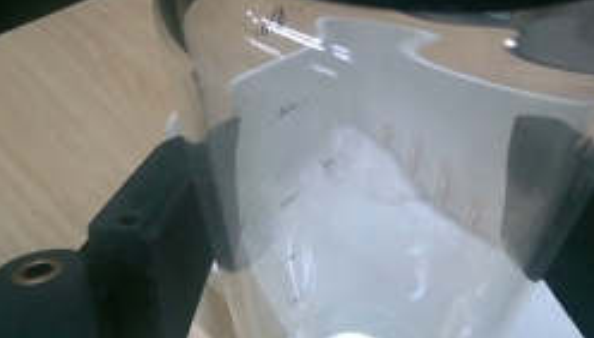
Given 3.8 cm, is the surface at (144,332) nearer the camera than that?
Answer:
No.
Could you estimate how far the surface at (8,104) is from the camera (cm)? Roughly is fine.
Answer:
Around 39 cm.
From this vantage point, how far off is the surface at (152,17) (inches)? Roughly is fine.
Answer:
Around 18 in.
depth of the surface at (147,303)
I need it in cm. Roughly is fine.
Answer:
Around 7 cm.
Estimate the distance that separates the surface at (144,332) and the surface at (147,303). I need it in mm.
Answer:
Around 5 mm.
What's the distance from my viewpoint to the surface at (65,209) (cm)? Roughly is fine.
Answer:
Around 32 cm.
